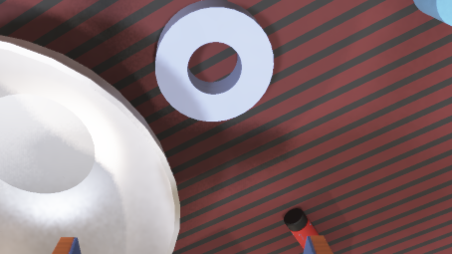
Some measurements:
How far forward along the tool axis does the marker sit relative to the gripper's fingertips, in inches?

4.3 in.

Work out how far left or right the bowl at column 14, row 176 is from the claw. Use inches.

Left: 5.1 in.

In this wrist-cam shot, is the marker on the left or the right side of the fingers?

Right.

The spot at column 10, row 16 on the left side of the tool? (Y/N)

Y.

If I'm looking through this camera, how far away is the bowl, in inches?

11.1 in.

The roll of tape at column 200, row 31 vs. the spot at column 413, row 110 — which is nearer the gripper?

The roll of tape.

